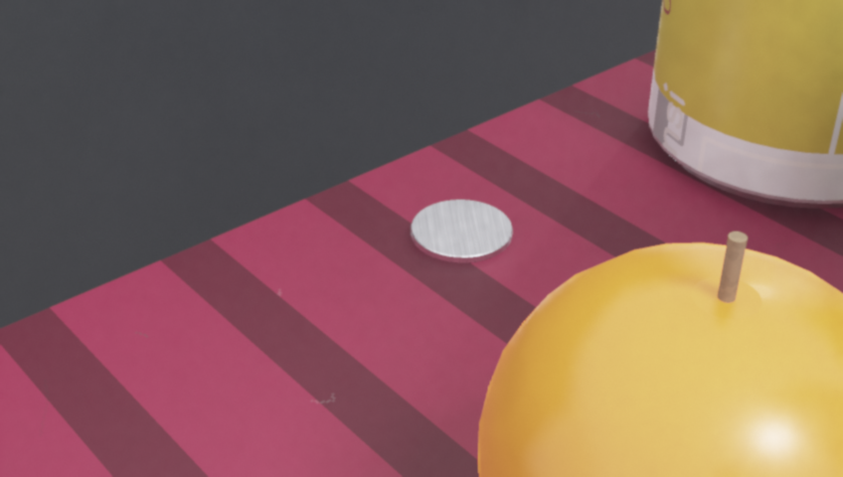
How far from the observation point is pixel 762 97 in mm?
277

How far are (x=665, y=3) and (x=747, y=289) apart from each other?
0.491 ft

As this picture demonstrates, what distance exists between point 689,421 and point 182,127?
45.8 cm

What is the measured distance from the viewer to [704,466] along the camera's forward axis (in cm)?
14.9

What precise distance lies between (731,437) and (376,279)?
130mm

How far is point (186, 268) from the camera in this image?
0.891 feet

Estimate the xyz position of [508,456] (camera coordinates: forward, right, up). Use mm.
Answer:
(166, 12, -31)

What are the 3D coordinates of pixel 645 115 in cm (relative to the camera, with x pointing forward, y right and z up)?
(33.2, 6.3, 3.4)

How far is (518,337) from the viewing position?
0.178 metres

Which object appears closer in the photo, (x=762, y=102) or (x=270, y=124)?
(x=762, y=102)

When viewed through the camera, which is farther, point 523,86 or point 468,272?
point 523,86

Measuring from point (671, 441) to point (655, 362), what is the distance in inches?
0.43

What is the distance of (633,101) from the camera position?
33.8 cm

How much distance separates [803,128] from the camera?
0.277m

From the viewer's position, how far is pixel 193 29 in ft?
1.822

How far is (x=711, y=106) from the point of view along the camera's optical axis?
0.941ft

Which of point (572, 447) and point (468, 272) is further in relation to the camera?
point (468, 272)

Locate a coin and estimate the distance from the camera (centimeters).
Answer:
(461, 231), 28.1 centimeters
